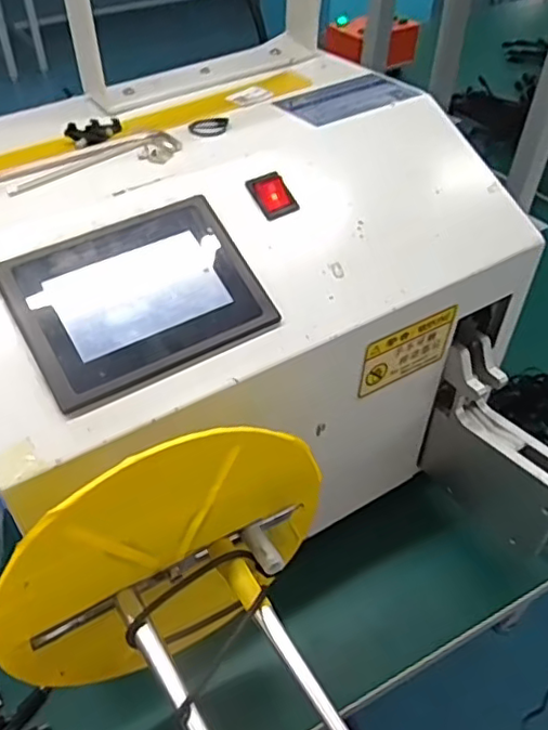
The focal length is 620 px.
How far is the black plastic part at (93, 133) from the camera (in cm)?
43.8
